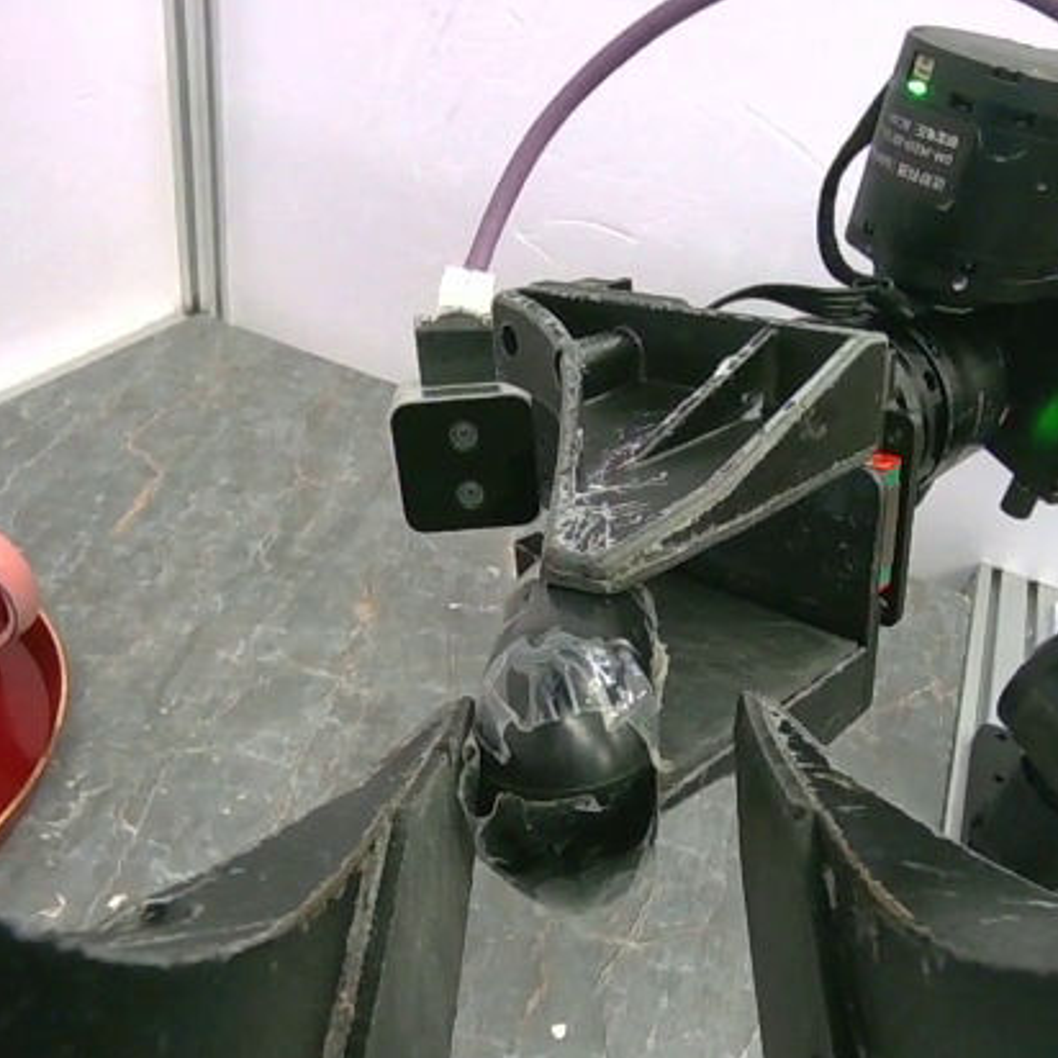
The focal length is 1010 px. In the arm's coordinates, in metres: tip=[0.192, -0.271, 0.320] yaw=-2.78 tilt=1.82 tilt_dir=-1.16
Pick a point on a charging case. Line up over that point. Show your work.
Charging case: at (555, 722)
Going straight down, the gripper lands at: (609, 722)
Gap right in the image ≈ -0.009 m
Gap up in the image ≈ -0.017 m
Image right, in the arm's axes = (cos(yaw), sin(yaw)) = (cos(-2.78), sin(-2.78)) = (-0.935, -0.354)
Image up, in the arm's axes = (-sin(yaw), cos(yaw)) = (0.354, -0.935)
Move = gap right · image right + gap up · image up = -0.009 · (-0.935, -0.354) + (-0.017) · (0.354, -0.935) = (0.002, 0.019) m
New position = tip + move = (0.192, -0.271) + (0.002, 0.019) = (0.194, -0.252) m
Distance to move = √(0.002² + 0.019²) = 0.019 m
Already lined up (within 0.02 m)? 0.019 < 0.02, so yes
